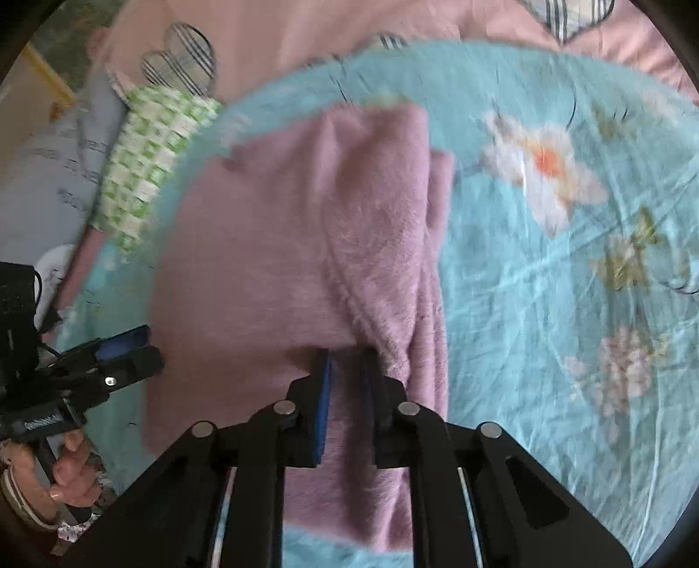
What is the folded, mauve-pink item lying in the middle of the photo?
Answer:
A folded towel or cloth
Need depth of the spot seen at column 306, row 244 from the camera. In millimetres, please.
Answer:
about 143 mm
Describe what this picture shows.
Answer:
A dark gripper reaches toward a folded mauve-pink cloth on a blue floral sheet, with a hand visible at the lower left and patterned fabrics behind.
distance the spot seen at column 306, row 244 and point column 296, row 272
In millimetres, please.
Answer:
about 17 mm
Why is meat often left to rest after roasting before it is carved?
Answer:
Resting helps the meat hold on to its juices when it is cut.
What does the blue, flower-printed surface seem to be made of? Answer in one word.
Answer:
Fabric
